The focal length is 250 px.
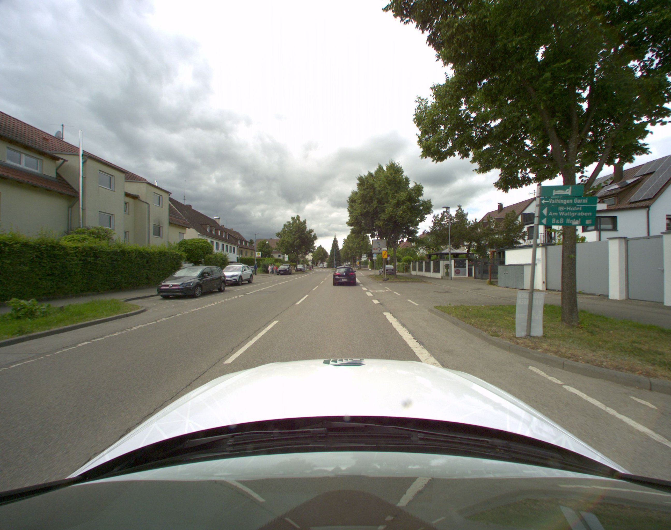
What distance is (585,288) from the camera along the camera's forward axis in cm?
1043

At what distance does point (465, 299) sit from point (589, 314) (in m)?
4.29

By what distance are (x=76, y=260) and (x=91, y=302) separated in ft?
13.1

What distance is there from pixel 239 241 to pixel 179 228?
4391cm

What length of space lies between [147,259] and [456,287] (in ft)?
64.0

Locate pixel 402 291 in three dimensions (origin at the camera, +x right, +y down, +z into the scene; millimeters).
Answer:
(3442, 1532, 13902)

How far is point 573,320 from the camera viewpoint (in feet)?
17.3

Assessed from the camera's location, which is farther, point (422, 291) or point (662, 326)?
point (422, 291)

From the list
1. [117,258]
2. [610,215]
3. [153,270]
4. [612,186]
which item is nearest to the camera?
[117,258]

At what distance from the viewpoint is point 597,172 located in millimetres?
4926

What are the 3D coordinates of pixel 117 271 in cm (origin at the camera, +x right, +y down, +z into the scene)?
(-1213, 42, 1369)

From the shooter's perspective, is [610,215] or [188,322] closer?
[188,322]

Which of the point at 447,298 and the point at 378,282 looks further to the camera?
the point at 378,282

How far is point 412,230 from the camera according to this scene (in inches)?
963

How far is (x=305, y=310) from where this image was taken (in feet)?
27.3

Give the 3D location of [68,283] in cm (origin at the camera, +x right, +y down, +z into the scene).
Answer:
(-1224, 88, 1132)

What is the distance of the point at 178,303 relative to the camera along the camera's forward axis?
10390 mm

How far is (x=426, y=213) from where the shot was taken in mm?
22280

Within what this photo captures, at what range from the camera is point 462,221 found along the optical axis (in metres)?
21.0

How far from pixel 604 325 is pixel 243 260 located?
6158cm

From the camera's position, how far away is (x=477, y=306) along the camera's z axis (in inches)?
313

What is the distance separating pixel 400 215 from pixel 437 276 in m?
7.66

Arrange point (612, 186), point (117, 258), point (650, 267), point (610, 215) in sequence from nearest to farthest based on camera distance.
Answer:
point (650, 267), point (117, 258), point (610, 215), point (612, 186)
